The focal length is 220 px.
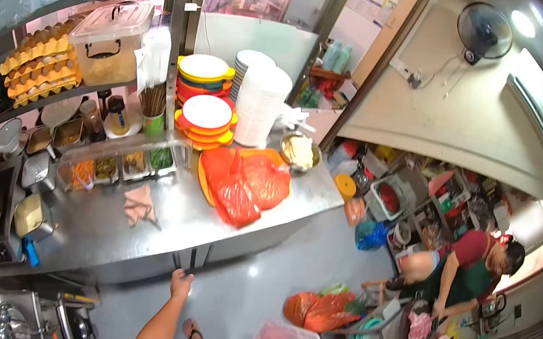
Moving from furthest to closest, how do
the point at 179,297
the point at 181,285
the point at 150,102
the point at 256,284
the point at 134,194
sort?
the point at 256,284
the point at 150,102
the point at 134,194
the point at 181,285
the point at 179,297

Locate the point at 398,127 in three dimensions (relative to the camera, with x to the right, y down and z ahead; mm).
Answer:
(983, -342, 1480)

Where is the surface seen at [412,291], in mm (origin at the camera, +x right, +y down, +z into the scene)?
(940, 738, 1050)

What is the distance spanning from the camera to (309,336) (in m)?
0.52

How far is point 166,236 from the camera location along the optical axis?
665mm

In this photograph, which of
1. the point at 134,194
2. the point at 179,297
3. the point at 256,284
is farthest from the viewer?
the point at 256,284

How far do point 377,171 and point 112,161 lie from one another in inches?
79.48

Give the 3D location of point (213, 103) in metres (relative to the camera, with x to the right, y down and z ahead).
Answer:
(-0.221, -0.263, 0.829)

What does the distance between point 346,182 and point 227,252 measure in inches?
46.81

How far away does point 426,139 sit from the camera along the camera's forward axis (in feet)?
4.33

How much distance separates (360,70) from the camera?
7.321 feet

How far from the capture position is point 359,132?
5.896 ft

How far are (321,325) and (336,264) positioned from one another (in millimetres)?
628

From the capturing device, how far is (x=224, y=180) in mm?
761

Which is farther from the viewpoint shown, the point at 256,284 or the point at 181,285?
the point at 256,284

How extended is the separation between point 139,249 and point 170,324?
312 millimetres

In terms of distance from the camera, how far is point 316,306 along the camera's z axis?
4.050 feet

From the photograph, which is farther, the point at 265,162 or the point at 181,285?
the point at 265,162

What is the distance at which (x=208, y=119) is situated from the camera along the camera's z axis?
2.548 ft

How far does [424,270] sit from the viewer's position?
961mm

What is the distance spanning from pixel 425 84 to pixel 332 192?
111.9cm

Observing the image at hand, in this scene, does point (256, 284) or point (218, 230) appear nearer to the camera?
point (218, 230)

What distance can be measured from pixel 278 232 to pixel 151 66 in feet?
4.40
